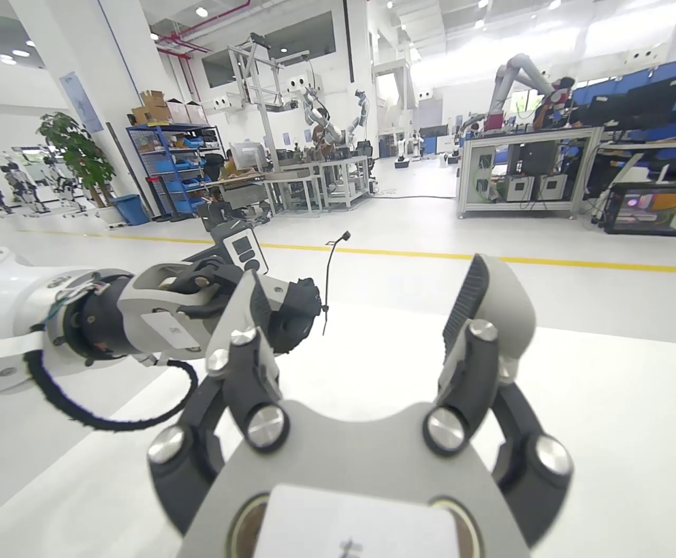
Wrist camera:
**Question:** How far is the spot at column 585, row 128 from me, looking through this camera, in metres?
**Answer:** 2.30 m

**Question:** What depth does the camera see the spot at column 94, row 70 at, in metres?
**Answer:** 3.34 m

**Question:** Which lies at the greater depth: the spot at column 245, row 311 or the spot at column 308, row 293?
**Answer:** The spot at column 308, row 293

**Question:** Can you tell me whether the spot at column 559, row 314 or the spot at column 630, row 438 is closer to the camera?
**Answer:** The spot at column 630, row 438

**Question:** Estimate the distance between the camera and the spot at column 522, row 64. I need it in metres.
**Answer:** 2.44 m

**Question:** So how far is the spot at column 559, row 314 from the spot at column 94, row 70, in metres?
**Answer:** 6.15 m

